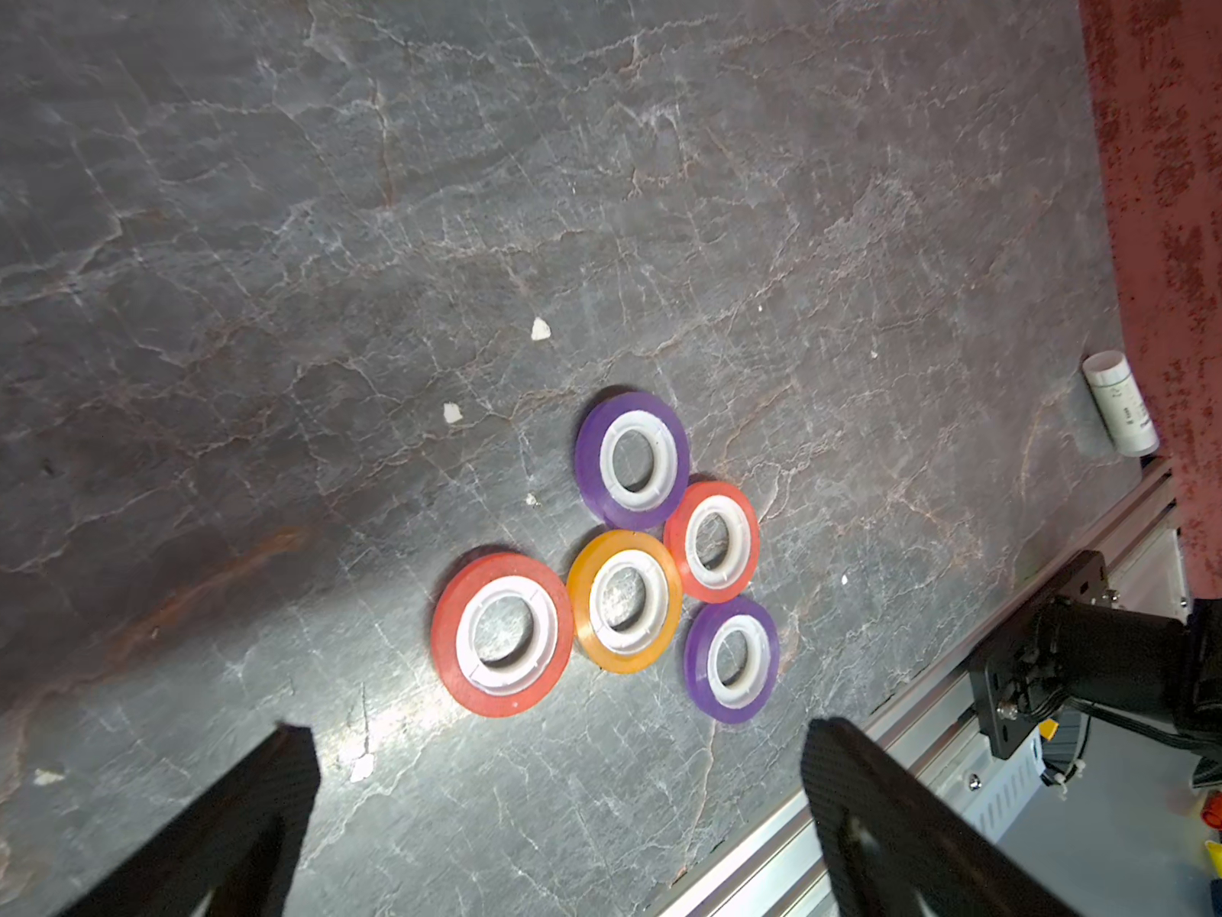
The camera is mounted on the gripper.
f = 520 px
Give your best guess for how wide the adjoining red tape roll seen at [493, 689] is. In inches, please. Roughly 2.1 in.
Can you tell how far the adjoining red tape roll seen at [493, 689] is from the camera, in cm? About 18.6 cm from the camera.
